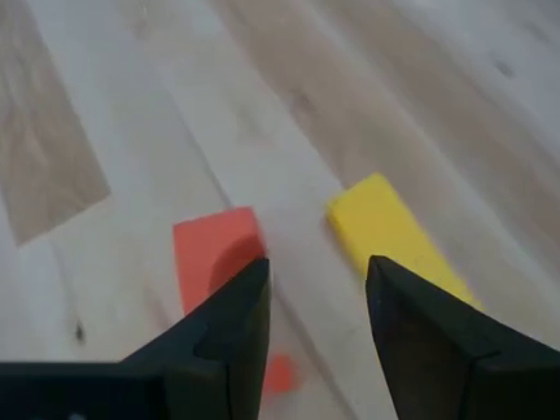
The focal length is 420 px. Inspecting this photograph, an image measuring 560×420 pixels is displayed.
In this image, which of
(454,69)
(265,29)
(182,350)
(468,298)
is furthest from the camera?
(265,29)

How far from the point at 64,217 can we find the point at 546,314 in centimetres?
19.6

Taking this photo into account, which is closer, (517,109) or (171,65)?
(517,109)

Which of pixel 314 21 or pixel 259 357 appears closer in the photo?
pixel 259 357

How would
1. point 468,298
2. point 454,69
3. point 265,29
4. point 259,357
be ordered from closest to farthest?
1. point 259,357
2. point 468,298
3. point 454,69
4. point 265,29

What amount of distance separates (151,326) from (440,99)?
15.5cm

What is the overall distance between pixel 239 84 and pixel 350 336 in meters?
0.124

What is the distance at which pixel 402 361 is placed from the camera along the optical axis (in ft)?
0.268

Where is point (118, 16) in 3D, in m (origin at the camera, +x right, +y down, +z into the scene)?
(-0.088, -0.106, 0.226)

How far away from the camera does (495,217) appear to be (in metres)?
0.164

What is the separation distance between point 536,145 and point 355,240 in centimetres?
9.0

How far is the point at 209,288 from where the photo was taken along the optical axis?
5.37 inches

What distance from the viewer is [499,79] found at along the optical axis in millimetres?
187

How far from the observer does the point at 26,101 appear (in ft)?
0.688

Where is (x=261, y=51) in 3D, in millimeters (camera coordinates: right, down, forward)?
(-9, -79, 207)

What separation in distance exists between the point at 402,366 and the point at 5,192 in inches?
7.47

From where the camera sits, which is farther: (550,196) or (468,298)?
(550,196)

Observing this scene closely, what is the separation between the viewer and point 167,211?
0.588 feet

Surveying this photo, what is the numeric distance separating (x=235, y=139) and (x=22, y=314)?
4.48 inches

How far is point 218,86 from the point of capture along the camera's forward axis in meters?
0.201

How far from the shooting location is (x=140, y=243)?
175 millimetres

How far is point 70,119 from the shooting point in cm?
20.3

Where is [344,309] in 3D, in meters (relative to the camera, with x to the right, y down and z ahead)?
(0.024, 0.037, 0.157)
